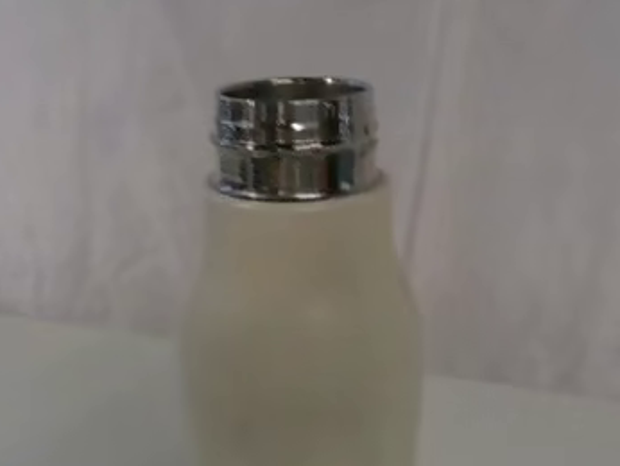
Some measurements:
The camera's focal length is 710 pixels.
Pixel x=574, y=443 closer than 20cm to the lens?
Nope.
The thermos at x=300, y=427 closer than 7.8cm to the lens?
Nope.
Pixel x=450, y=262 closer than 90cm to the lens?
Yep.
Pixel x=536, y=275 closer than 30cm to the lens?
Nope.
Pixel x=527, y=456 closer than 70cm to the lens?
Yep.
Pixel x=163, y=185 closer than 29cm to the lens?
Nope.
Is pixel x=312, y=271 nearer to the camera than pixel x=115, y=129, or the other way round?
Pixel x=312, y=271.
